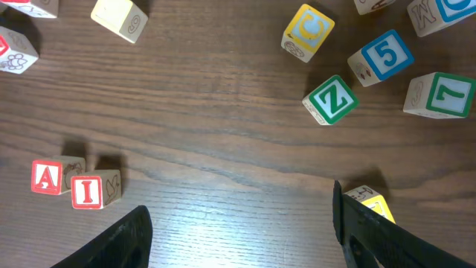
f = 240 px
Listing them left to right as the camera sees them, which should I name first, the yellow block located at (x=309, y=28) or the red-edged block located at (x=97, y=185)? The red-edged block.
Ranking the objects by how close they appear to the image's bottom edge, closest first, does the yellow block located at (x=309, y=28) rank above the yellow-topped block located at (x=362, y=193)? No.
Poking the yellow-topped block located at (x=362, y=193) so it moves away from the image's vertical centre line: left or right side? Left.
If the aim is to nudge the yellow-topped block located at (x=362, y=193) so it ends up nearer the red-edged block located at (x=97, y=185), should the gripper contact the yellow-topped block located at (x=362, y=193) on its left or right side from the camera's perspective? Right.
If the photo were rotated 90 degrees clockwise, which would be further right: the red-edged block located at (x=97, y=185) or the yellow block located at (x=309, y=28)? The yellow block.
